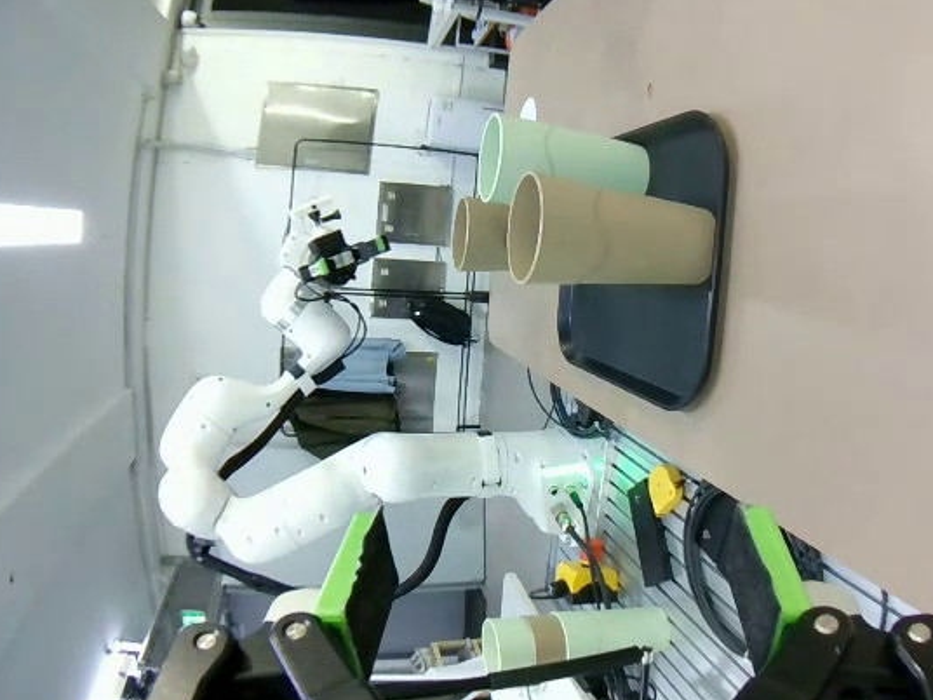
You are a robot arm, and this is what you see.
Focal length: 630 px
In a left-right mirrored copy of this photo, which side shows the tray @ (x=643, y=338), right or left?

left

If a marble started at the tray @ (x=643, y=338) and rolled straight toward the right edge of the photo, would it cross the photo's centre line?

no

